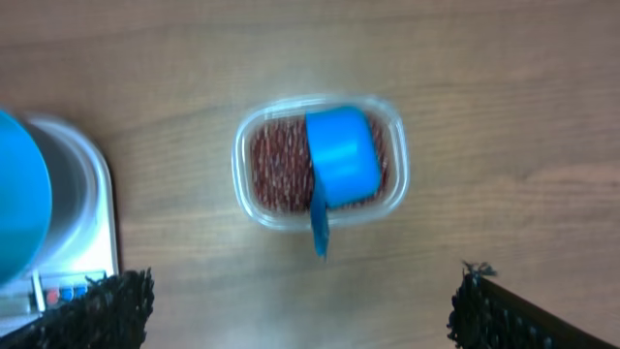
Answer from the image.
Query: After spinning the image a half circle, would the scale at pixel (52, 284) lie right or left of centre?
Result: Right.
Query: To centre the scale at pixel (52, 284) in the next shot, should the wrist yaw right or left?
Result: Left.
